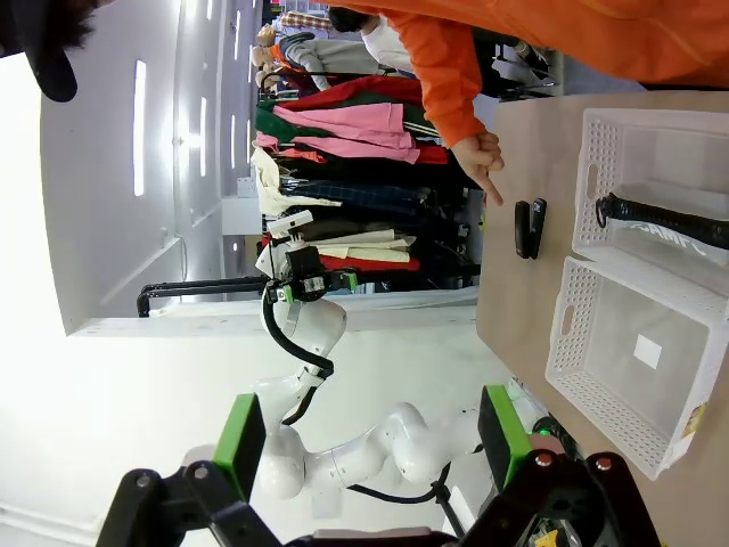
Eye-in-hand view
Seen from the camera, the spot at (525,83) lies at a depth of 2.04 m.
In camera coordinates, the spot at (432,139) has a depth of 1.95 m.
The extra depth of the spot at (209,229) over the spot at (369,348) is 3.43 m.
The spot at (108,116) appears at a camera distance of 2.27 m.
